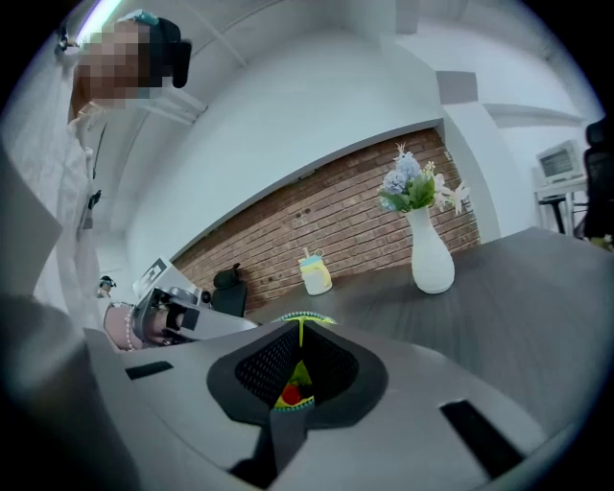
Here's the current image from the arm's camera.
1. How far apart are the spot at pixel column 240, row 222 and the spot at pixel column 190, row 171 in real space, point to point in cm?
82.0
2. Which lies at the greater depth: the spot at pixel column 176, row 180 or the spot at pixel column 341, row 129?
spot at pixel column 176, row 180
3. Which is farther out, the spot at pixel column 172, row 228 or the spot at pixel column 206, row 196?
spot at pixel column 172, row 228
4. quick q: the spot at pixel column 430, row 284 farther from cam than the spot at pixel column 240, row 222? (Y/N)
N
